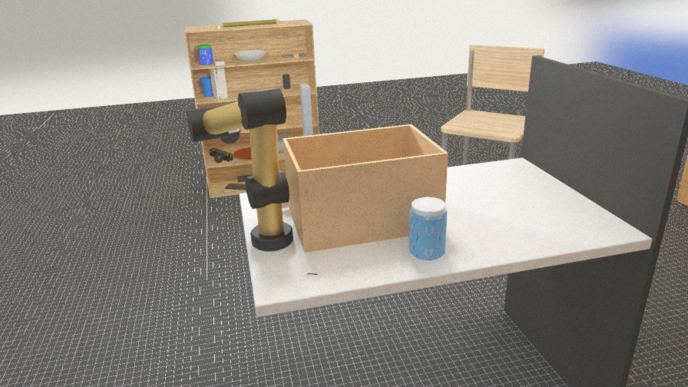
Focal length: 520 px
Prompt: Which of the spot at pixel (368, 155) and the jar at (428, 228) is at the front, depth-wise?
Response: the jar at (428, 228)

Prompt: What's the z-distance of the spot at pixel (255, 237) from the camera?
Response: 4.4 ft

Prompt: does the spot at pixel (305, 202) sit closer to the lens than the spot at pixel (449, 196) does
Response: yes

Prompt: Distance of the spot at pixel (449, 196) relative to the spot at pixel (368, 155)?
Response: 0.9 ft

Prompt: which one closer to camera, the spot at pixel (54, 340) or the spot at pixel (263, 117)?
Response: the spot at pixel (263, 117)

